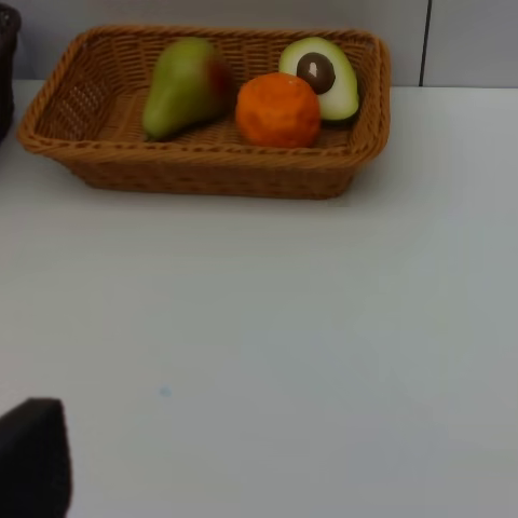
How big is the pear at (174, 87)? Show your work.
True size ≈ 7.7 cm
Edges: (147, 99), (226, 66)
Size in pixels = √((226 − 147)² + (99 − 66)²) = 86 px
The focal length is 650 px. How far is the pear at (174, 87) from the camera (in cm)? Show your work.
Depth = focal length × true size ÷ size in pixels = 650 × 7.7 ÷ 86 = 58.2 cm
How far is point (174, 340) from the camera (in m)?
0.465
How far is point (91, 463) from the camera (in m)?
0.404
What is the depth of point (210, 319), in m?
0.477
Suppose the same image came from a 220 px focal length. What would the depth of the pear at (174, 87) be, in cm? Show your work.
Depth = focal length × true size ÷ size in pixels = 220 × 7.7 ÷ 86 = 19.7 cm
